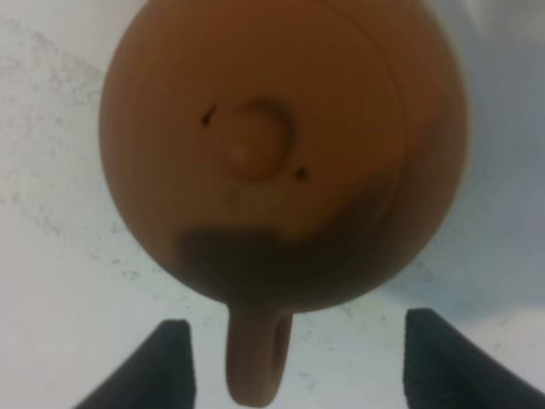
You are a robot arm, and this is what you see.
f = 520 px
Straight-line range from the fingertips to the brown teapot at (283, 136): 46 millimetres.
